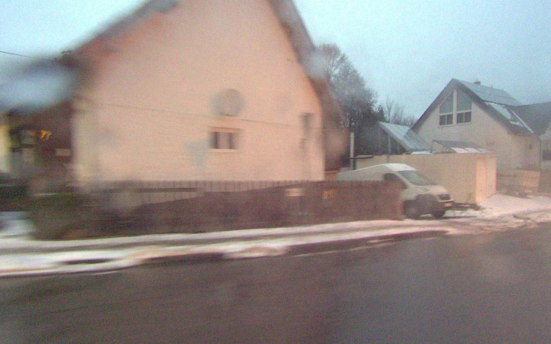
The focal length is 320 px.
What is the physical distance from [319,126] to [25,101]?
433 inches

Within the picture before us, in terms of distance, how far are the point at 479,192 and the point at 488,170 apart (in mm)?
3107

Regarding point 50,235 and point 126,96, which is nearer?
point 50,235

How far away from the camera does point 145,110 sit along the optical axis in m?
7.99

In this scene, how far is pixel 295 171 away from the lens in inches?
513

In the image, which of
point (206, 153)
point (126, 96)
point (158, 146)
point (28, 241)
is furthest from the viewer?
point (206, 153)

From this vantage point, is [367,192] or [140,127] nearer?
[140,127]

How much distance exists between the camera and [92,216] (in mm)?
7036

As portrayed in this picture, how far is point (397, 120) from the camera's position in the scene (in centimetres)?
2412

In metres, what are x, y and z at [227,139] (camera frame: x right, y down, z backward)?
(-1.55, -1.01, -10.34)

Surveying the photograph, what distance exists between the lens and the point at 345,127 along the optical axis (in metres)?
30.0

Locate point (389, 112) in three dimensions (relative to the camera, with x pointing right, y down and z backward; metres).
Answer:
(8.60, -4.29, -24.25)

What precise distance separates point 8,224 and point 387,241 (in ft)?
29.1

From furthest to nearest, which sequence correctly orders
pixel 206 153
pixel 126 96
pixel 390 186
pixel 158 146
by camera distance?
pixel 390 186 > pixel 206 153 > pixel 158 146 > pixel 126 96

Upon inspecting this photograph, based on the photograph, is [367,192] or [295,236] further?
[367,192]

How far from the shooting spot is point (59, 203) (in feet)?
22.3

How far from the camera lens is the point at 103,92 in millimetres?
7248

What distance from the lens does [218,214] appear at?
7772 millimetres

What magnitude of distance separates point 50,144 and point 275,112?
722 centimetres

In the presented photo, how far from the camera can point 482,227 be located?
33.4 feet

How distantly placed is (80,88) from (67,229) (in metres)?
3.24

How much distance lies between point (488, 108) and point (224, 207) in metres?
31.8

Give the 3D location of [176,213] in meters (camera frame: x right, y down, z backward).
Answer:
(-2.35, 0.95, -7.43)
